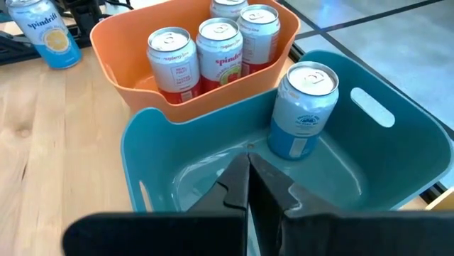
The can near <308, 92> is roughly 64 millimeters across.
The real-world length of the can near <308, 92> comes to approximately 129 millimeters.
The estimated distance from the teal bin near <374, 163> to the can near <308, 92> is 142 millimeters.
